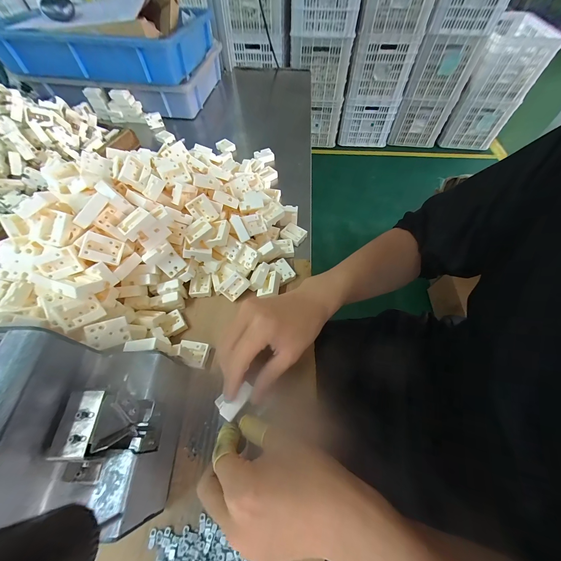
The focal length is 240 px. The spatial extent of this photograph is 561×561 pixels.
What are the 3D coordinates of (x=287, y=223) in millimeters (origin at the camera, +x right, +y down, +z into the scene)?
(12, -97, 409)

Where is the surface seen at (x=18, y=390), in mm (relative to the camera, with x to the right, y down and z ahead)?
(-165, 69, 153)

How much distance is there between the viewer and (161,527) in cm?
21.8

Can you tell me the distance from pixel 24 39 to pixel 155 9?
0.984 ft

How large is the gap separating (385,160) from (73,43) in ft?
5.587

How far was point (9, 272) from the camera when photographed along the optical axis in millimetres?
248

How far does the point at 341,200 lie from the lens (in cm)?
174.1

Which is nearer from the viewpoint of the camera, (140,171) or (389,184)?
(140,171)

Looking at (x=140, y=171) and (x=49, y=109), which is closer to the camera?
(x=140, y=171)

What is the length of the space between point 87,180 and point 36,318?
15.5cm

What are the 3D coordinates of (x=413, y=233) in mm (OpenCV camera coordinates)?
(180, -63, 330)

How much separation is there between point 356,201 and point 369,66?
74.9cm

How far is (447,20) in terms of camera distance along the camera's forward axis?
115.7cm

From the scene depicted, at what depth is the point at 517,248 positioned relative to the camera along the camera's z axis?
0.262 m

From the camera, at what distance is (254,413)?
0.235 meters

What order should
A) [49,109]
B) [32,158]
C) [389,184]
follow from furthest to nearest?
[389,184], [49,109], [32,158]

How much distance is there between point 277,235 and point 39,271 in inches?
11.25

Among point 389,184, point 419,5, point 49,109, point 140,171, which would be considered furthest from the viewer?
point 389,184

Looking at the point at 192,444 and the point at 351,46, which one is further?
the point at 351,46

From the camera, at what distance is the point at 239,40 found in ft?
4.492

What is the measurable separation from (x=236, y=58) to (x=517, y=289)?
185.3 cm

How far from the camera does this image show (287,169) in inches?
43.10

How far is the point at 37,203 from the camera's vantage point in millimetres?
236
